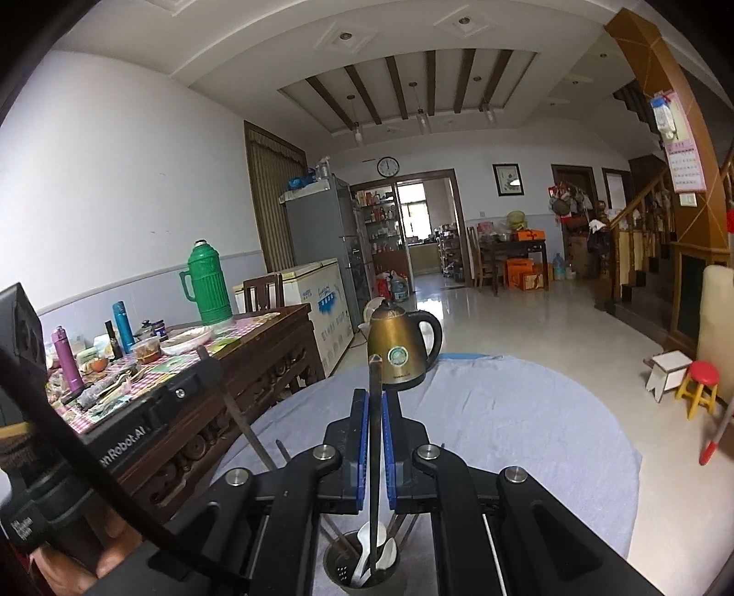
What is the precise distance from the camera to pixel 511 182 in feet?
12.817

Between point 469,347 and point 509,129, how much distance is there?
4.039 m

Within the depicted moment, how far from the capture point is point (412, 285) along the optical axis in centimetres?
472.6

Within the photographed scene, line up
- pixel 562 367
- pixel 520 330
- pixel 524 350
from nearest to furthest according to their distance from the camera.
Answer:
pixel 562 367
pixel 524 350
pixel 520 330

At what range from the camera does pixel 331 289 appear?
2519 mm

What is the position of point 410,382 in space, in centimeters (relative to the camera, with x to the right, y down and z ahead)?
(10.4, 15.6, 73.0)

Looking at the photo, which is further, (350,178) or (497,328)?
(350,178)

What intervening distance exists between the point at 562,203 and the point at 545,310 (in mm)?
2470

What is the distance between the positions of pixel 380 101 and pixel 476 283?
3188 millimetres

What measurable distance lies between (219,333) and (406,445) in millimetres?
944

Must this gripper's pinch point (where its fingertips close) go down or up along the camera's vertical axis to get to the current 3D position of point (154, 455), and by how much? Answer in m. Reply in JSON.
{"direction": "down", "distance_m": 0.219}

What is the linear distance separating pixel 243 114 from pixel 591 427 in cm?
344.5

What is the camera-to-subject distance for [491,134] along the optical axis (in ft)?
12.028

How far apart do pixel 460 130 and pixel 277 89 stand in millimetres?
3184

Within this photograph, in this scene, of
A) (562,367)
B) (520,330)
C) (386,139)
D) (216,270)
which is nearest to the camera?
(216,270)

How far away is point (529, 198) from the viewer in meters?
3.916

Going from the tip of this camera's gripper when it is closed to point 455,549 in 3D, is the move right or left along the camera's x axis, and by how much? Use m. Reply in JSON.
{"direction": "right", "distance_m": 0.017}

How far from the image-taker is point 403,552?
0.292 meters

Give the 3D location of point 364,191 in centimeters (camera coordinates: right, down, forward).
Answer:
(-12.6, -226.8, 448.5)

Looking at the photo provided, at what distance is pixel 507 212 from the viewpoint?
160.81 inches

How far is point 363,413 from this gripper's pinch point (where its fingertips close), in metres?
0.025

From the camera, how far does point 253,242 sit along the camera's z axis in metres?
2.426

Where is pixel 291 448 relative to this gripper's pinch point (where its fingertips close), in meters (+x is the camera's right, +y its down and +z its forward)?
(-0.177, 0.241, 0.433)

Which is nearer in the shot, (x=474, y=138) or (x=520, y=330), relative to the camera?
(x=520, y=330)

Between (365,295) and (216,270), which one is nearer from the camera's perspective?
(216,270)

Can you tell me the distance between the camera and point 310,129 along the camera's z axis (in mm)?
3112

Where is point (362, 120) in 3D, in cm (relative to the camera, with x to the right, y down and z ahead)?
(-12.1, -282.7, 318.8)
